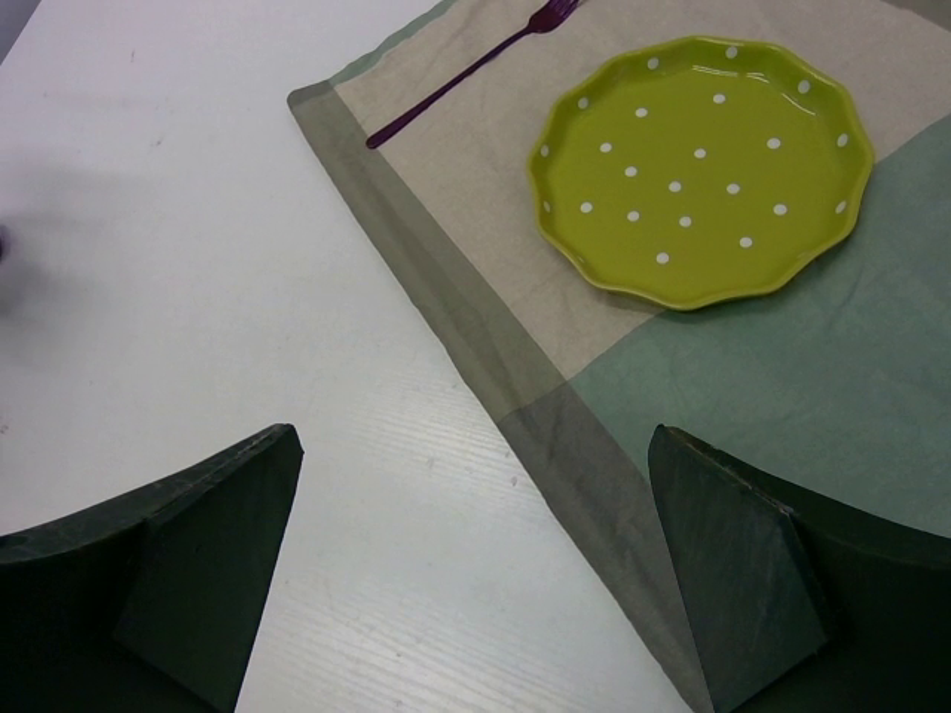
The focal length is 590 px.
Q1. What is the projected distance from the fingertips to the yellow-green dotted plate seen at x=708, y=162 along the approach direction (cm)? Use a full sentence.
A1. The along-axis distance from the fingertips to the yellow-green dotted plate seen at x=708, y=162 works out to 24.7 centimeters.

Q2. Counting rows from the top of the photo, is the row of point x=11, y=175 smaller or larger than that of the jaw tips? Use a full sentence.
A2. The row number is smaller for point x=11, y=175.

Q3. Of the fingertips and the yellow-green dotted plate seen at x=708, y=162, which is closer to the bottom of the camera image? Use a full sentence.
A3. The fingertips are nearer the bottom of the camera image than the yellow-green dotted plate seen at x=708, y=162.

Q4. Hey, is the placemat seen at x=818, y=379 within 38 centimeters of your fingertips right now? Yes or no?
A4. Yes.

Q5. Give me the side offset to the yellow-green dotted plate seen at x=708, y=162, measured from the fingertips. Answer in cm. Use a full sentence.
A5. I need to move sideways to line up with the yellow-green dotted plate seen at x=708, y=162, and the move is 14.6 centimeters right.

